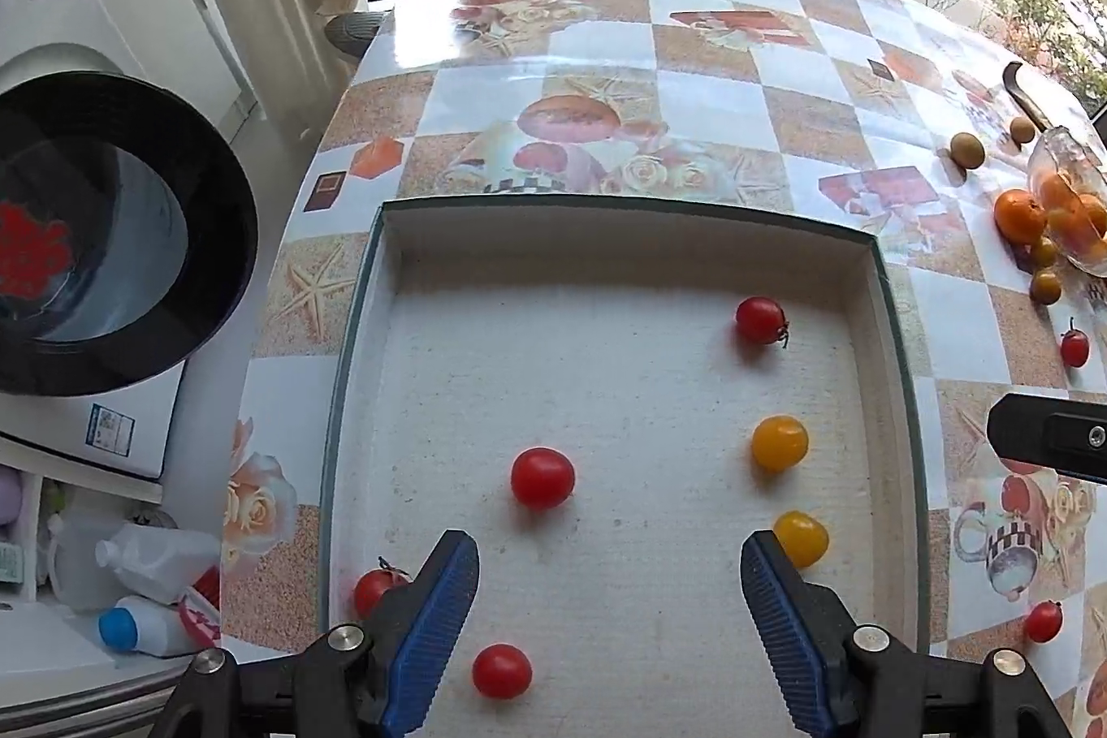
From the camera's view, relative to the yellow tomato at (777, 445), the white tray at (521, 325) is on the left.
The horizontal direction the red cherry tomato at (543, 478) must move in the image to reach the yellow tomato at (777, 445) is right.
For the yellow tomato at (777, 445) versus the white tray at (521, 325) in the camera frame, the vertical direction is down.
